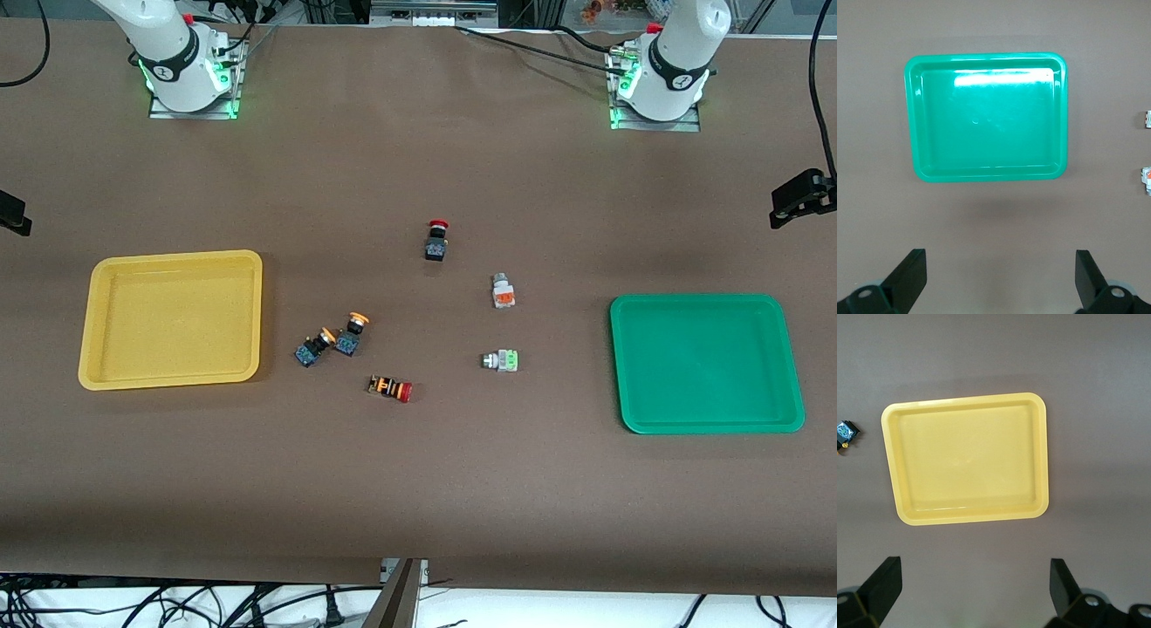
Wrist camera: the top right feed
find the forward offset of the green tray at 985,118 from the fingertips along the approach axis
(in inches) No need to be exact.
approx. 16 inches

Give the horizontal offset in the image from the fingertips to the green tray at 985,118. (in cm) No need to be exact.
6 centimetres to the left

